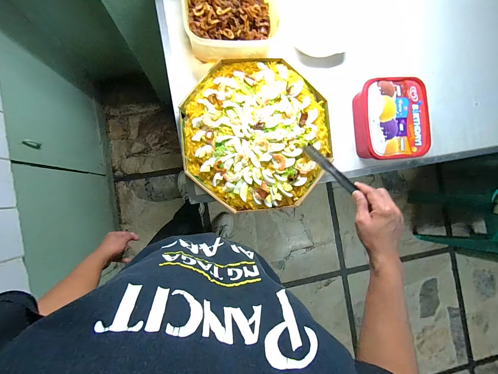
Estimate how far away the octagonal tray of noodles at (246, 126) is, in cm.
54.9
